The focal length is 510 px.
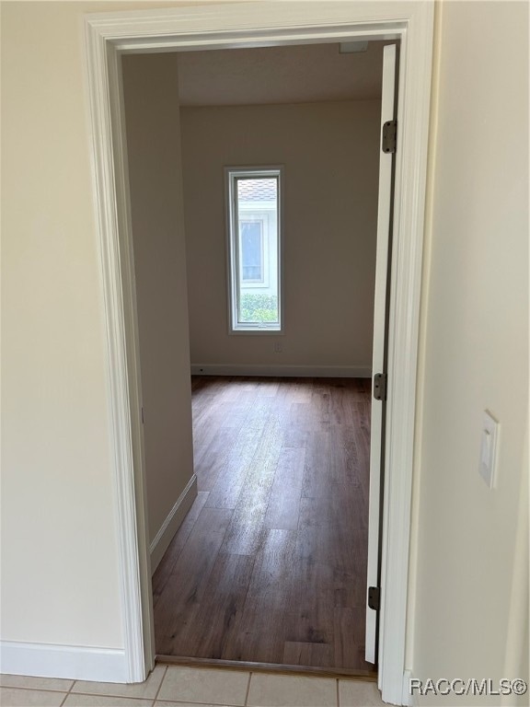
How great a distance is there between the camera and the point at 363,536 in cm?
271

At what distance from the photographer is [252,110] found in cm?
544

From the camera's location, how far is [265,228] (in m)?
5.80

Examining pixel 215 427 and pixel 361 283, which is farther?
pixel 361 283

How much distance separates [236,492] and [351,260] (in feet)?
10.7

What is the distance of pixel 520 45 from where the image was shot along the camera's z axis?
2.59 ft

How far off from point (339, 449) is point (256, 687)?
2.22m

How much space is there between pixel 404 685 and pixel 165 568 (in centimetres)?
122

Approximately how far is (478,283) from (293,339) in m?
4.89

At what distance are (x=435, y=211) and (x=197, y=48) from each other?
84cm

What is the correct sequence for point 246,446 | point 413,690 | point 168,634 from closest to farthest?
1. point 413,690
2. point 168,634
3. point 246,446

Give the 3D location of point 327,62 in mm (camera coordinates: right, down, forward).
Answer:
(495, -2321, 4062)

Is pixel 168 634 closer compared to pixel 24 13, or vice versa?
pixel 24 13

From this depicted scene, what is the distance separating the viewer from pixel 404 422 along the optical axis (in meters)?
1.54

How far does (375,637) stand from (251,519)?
1.18 m

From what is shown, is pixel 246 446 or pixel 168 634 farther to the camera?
pixel 246 446

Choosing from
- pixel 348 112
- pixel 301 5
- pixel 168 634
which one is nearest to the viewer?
pixel 301 5

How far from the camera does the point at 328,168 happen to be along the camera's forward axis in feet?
17.8

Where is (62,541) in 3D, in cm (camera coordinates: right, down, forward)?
(-70, 65, 176)

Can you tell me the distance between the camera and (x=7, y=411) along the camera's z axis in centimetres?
169

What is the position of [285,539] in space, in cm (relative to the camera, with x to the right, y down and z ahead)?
(11, 98, 267)

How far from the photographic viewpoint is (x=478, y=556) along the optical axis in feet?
3.21

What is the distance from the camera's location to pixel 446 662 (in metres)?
1.25
